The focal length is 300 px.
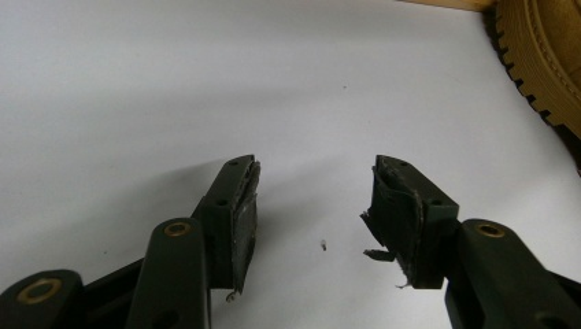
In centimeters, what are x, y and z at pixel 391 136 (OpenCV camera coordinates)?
(6.2, -1.7, 18.3)

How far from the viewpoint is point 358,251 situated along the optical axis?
14.1 centimetres

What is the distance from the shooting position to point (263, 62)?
158mm

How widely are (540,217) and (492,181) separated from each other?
54 millimetres

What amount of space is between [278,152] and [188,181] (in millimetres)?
44

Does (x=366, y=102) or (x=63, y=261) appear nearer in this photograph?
(x=63, y=261)

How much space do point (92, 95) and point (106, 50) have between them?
2.3 cm

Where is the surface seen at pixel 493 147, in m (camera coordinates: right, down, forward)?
(0.161, -0.014, 0.233)

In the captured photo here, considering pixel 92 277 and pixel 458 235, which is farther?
pixel 92 277

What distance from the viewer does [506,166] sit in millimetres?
231

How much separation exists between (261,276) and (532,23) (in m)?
0.322

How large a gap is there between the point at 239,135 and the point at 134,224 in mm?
56

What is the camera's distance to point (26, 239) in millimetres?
90

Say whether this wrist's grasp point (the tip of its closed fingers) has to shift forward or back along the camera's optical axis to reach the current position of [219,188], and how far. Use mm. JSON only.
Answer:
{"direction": "back", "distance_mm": 33}

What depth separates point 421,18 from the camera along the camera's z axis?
25.9cm

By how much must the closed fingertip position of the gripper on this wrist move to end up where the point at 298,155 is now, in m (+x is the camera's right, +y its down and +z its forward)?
(-0.006, -0.012, 0.032)

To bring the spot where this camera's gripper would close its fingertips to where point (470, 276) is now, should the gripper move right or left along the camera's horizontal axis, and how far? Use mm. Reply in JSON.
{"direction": "right", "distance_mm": 27}

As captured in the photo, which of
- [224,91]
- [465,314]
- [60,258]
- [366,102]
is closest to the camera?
[465,314]

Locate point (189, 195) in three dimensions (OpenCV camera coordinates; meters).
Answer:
(-0.039, 0.012, 0.116)

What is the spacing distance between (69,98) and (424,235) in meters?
0.127

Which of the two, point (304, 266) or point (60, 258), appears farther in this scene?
point (304, 266)

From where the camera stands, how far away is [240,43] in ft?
0.511

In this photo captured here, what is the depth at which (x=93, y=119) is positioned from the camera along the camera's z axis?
11.1cm

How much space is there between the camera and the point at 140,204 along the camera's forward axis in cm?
10.7

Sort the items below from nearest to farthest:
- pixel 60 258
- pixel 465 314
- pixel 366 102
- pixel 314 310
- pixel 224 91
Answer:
pixel 465 314, pixel 60 258, pixel 314 310, pixel 224 91, pixel 366 102

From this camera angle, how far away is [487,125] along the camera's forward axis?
0.242m

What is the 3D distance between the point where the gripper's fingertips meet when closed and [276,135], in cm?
4.2
